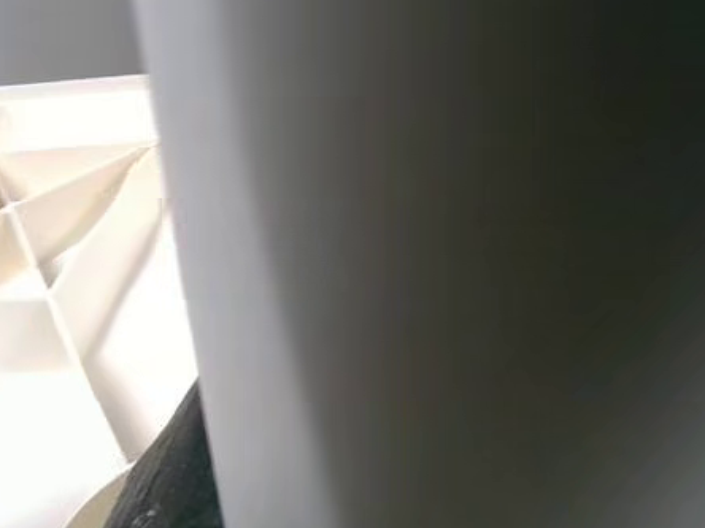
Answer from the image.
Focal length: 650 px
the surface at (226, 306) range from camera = 5.9 centimetres
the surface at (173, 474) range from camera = 6.6 centimetres
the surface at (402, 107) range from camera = 4.6 centimetres
